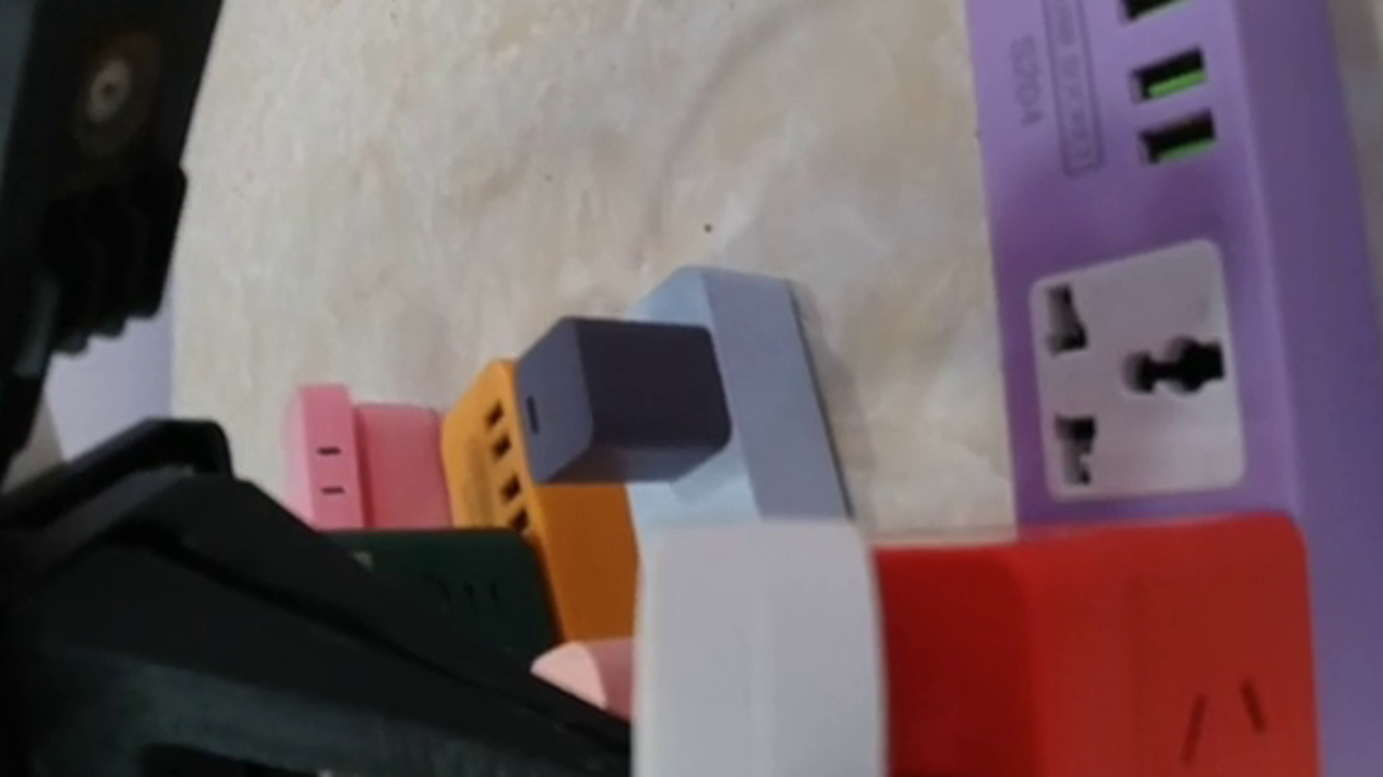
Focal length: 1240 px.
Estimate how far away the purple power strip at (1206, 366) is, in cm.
18.6
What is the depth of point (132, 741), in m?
0.121
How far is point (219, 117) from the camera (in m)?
0.746
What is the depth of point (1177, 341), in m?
0.167
